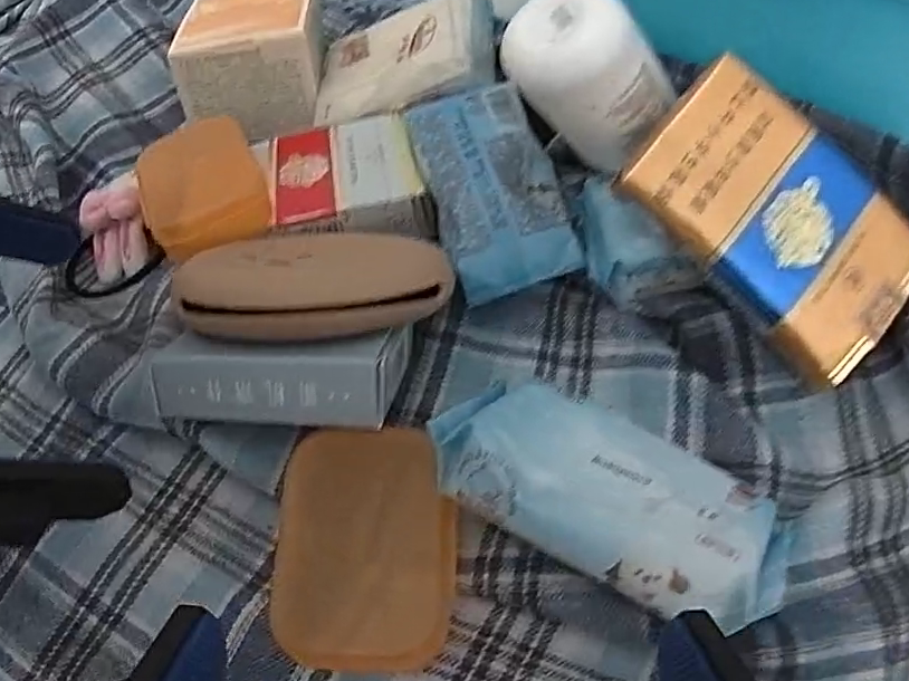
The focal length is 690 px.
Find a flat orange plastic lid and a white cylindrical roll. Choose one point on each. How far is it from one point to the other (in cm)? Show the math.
Flat orange plastic lid: at (360, 554), depth: about 15.6 cm
White cylindrical roll: at (583, 67), depth: about 15.8 cm
Offset across the image: about 13.5 cm
Depth offset = 15.8 - 15.6 = 0.2 cm
Total distance = sqrt(offset across the image^2 + depth offset^2) = sqrt(13.5^2 + 0.2^2) = 13.5 cm
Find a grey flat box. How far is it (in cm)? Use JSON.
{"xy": [278, 382], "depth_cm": 16.7}
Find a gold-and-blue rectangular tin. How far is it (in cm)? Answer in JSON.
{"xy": [774, 224], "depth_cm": 16.1}
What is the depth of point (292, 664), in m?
0.164
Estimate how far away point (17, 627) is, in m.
0.172
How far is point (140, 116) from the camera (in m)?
0.293
